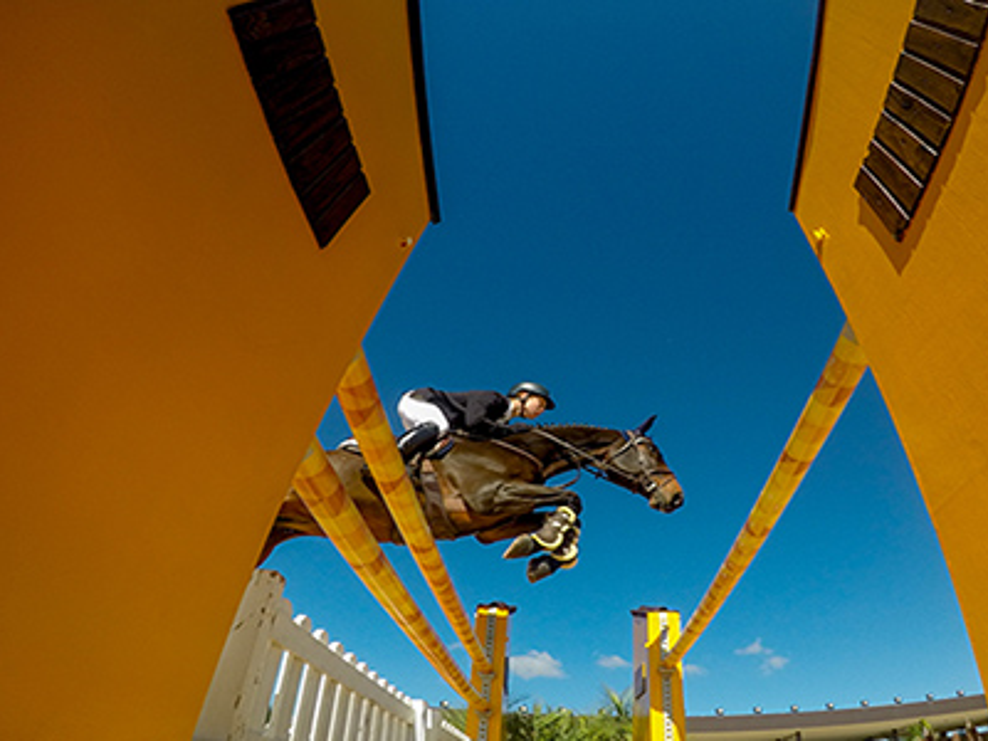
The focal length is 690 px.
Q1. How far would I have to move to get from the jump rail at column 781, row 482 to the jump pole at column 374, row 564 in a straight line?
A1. 2.15 m.

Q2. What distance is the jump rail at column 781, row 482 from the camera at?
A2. 3.42 m.

